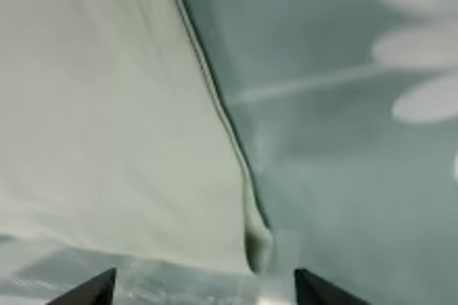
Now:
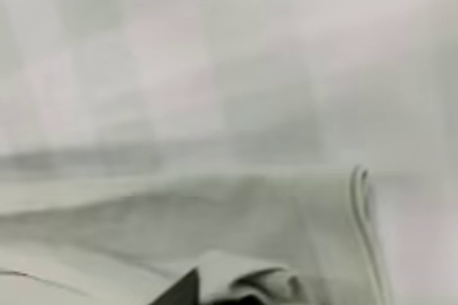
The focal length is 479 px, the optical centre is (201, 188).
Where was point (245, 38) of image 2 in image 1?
out of view
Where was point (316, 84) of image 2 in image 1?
out of view
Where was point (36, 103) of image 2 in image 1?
out of view
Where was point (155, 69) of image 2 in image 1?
out of view
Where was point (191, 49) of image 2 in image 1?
out of view
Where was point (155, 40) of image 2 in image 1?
out of view
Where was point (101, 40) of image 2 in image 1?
out of view
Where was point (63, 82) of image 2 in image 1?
out of view
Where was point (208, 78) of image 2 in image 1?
out of view
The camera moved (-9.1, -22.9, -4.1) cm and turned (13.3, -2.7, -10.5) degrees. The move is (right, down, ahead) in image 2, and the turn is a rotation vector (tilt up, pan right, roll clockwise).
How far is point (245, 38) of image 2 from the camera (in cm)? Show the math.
Same point in image 1: out of view, so can't triangulate
Depth by eye ≈ 17.5 cm
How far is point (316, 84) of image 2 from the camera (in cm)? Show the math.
Same point in image 1: out of view, so can't triangulate
Depth by eye ≈ 16.6 cm
